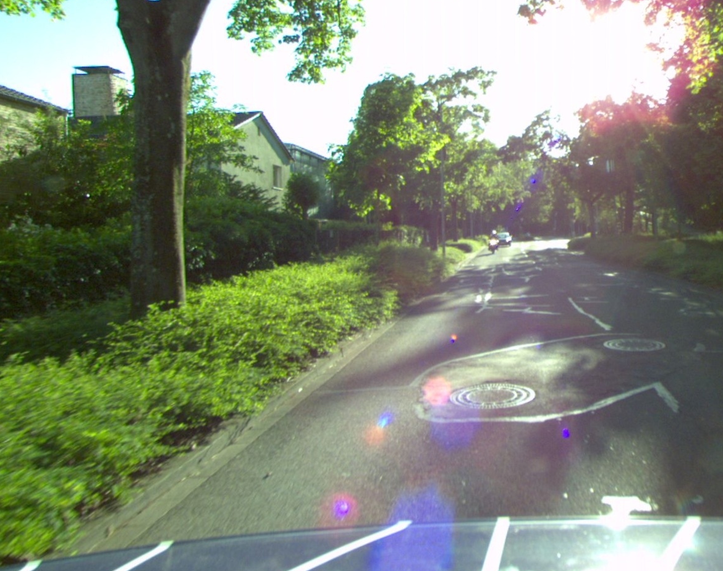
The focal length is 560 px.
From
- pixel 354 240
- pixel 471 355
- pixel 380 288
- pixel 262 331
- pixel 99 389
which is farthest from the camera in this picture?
pixel 354 240

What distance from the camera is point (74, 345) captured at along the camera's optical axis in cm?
646

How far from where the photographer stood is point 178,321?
6605mm

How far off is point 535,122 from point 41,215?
36116 mm

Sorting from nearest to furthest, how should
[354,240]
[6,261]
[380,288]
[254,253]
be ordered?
[380,288] < [6,261] < [254,253] < [354,240]

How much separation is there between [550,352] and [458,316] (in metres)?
3.23

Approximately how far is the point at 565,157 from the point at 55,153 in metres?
33.3

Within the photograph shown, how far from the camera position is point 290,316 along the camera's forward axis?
785 centimetres

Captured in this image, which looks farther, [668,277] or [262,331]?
[668,277]

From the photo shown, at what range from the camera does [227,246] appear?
16.1 m

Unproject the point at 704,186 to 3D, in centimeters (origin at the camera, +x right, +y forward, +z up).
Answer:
(1779, 2567, 504)

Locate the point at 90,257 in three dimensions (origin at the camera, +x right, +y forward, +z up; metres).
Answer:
(-4.66, 11.85, 0.57)

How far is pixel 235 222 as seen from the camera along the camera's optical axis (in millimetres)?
17613

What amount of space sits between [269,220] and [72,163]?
5894 millimetres

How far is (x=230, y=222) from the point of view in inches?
691

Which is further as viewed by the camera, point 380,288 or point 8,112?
point 8,112

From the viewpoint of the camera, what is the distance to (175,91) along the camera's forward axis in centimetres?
671

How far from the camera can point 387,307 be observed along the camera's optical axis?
34.9ft

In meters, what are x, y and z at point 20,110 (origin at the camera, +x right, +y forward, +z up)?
(-10.22, 20.61, 5.62)

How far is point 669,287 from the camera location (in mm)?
15169

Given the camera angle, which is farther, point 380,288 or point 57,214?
point 57,214

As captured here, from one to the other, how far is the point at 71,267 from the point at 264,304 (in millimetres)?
4849

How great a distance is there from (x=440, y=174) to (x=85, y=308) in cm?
2049
